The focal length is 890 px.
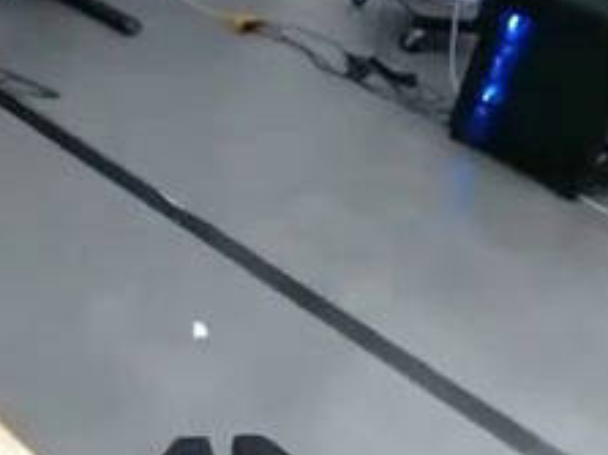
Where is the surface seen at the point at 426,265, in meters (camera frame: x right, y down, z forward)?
(0.284, 0.097, 2.228)

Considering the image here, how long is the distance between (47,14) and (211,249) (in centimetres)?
155.7

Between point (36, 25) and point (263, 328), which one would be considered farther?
point (36, 25)

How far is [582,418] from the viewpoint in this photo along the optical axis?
1.846m

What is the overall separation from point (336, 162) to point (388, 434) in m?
1.117

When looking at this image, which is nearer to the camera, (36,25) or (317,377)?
(317,377)

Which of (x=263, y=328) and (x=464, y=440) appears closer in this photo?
(x=464, y=440)

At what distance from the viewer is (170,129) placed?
8.496 feet

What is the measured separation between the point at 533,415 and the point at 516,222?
0.820 meters

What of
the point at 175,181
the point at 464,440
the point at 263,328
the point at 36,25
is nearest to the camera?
the point at 464,440

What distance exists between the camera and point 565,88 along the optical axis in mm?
2689

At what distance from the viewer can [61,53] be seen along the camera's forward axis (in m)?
2.912

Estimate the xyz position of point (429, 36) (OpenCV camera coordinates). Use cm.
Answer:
(45.2, -71.4, 361.1)

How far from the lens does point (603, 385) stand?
6.420 ft

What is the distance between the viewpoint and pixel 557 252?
242.0cm

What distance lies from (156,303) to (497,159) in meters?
1.389

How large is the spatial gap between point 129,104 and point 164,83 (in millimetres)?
228

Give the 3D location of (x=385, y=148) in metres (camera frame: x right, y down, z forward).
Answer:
(0.228, -0.228, 2.771)

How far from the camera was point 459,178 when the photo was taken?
2699 millimetres

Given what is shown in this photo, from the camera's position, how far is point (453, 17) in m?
3.576

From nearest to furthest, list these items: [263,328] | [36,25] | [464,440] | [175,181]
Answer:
[464,440]
[263,328]
[175,181]
[36,25]

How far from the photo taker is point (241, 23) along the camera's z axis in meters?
3.478

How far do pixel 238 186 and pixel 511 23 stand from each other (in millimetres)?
971
